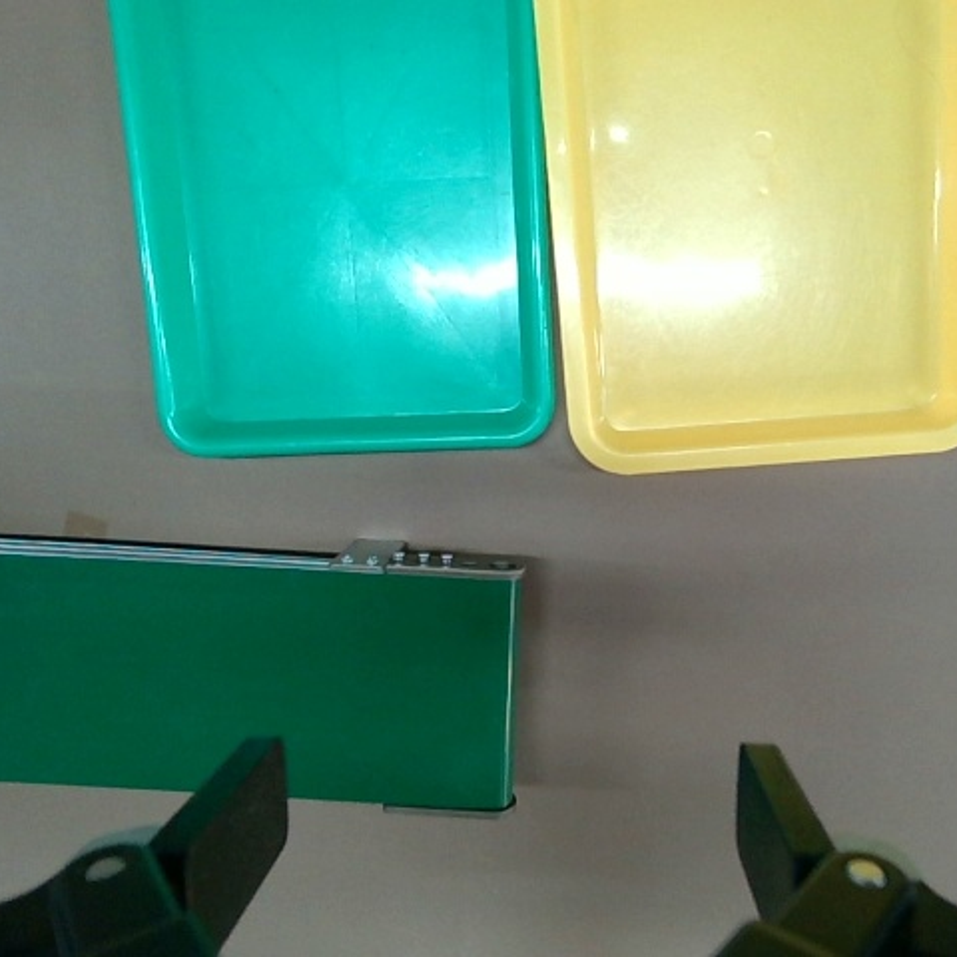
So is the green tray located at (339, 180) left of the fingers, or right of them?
Left, as far as I can tell.
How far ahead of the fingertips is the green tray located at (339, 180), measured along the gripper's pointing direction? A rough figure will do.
Roughly 35 centimetres ahead of the tips.
